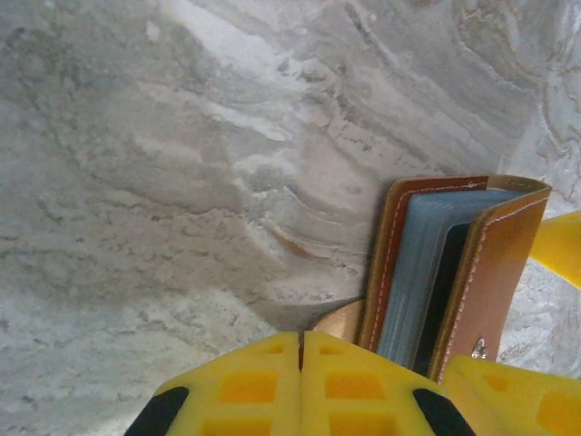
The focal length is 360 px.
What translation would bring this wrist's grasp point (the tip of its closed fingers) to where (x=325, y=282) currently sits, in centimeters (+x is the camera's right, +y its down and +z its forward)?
(0.8, -1.5, 1.6)

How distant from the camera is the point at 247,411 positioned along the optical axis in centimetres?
5.7

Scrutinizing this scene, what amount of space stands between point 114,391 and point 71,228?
4.1 centimetres

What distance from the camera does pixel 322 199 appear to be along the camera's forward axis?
97mm

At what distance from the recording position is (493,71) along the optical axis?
122mm

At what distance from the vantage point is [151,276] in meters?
0.08

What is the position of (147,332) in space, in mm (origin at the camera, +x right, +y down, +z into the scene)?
(-34, 26, 81)

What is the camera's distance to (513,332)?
22.3 cm

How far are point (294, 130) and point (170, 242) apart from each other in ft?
0.13

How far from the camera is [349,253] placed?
11.1cm

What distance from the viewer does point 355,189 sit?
0.10m

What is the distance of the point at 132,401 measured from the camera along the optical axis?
84 millimetres

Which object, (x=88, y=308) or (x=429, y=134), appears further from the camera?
(x=429, y=134)

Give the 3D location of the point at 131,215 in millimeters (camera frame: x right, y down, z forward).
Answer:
(-32, -1, 70)

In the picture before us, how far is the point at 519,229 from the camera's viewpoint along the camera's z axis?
0.373 feet

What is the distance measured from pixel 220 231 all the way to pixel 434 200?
0.213 ft

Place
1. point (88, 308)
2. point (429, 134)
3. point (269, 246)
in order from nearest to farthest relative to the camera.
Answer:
1. point (88, 308)
2. point (269, 246)
3. point (429, 134)

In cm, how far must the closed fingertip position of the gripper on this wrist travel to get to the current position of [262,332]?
1.3

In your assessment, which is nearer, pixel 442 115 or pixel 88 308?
pixel 88 308

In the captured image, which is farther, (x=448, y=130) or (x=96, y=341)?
(x=448, y=130)

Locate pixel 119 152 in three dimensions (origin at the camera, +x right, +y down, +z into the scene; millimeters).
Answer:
(-32, -12, 65)

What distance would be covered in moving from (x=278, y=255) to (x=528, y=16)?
0.12m

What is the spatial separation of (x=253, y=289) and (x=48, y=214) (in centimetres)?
4.9

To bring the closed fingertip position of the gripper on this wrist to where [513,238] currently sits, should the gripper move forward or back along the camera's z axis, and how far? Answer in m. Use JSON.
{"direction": "forward", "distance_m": 0.017}

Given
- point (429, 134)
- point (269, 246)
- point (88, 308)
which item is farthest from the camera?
point (429, 134)

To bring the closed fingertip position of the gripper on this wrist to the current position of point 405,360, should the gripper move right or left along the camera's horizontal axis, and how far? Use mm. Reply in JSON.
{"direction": "right", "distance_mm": 33}

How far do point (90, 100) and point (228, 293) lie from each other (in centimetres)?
5.2
